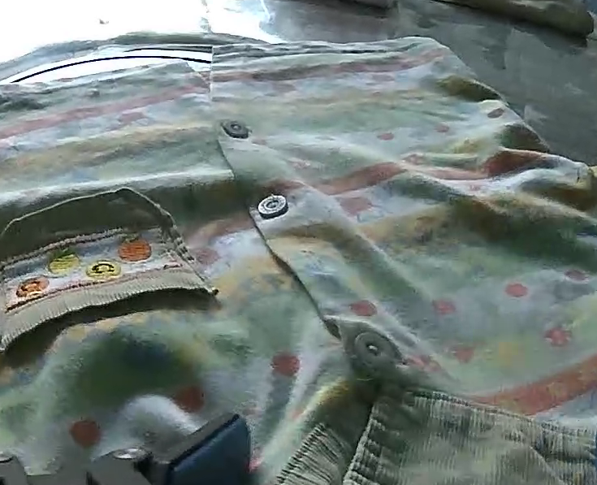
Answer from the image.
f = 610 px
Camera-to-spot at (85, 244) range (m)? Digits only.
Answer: 0.226
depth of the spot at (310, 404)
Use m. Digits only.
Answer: 0.159
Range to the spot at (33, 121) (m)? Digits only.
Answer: 0.303
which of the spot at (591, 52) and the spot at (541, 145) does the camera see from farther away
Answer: spot at (591, 52)
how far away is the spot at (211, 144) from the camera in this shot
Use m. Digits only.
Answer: 0.295
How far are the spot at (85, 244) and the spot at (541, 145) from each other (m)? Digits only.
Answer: 0.237
